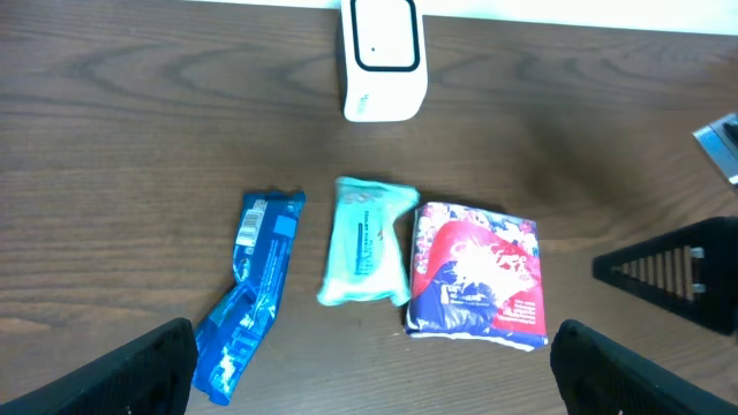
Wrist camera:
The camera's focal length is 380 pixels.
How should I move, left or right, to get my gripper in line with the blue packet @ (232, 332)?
left
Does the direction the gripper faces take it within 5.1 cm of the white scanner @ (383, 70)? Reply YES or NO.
YES
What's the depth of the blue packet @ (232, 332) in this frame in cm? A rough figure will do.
31
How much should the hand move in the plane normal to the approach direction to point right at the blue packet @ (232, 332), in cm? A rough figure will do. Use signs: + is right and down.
(-11, 15)
